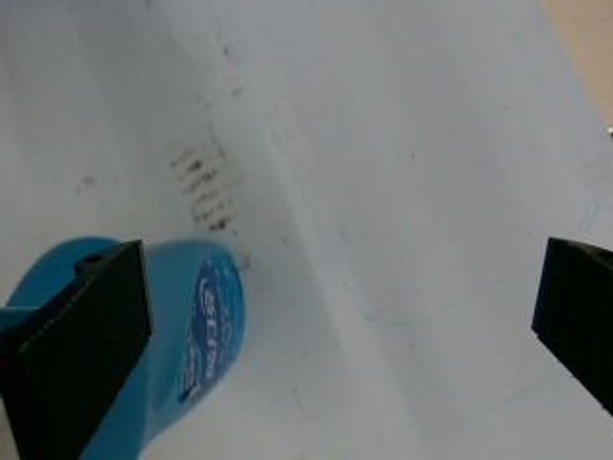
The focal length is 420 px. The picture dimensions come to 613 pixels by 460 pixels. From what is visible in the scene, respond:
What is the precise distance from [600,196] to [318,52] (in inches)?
8.48

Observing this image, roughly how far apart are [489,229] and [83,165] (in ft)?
0.955

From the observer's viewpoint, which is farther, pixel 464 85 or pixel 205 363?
pixel 464 85

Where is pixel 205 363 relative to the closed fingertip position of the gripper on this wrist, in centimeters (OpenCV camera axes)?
(-5.6, 5.9, 9.2)

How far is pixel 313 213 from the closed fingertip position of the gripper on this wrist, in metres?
0.178

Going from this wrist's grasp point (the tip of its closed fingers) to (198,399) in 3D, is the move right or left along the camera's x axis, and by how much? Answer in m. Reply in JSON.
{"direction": "left", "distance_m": 0.060}

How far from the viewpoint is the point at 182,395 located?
176 mm

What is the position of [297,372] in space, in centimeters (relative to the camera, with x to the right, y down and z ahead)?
(-0.6, 9.8, 28.5)

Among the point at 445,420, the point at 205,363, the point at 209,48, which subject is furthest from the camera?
the point at 209,48

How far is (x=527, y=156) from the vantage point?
0.937 feet

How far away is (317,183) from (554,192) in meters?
0.160

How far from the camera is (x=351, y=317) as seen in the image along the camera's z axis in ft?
0.935

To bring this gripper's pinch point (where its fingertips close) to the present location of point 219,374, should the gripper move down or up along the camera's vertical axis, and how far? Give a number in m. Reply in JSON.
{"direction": "down", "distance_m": 0.078}

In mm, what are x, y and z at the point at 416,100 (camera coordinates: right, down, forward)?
(77, -90, 291)

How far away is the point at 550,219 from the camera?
11.12 inches

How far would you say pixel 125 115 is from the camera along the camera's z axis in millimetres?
300

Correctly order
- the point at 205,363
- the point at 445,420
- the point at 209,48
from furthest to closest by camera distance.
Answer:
the point at 209,48 > the point at 445,420 > the point at 205,363

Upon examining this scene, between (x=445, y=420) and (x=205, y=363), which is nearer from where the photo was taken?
(x=205, y=363)

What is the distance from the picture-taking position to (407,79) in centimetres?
29.2

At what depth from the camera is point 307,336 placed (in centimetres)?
28.6

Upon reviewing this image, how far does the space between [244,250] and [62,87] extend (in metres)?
0.184

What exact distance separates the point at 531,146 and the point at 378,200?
4.33 inches

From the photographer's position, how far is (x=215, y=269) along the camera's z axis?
238 millimetres

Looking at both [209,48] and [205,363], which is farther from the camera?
[209,48]

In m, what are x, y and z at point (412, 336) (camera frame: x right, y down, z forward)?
(0.071, 0.072, 0.282)

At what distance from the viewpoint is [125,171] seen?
0.298m

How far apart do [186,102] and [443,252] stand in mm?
209
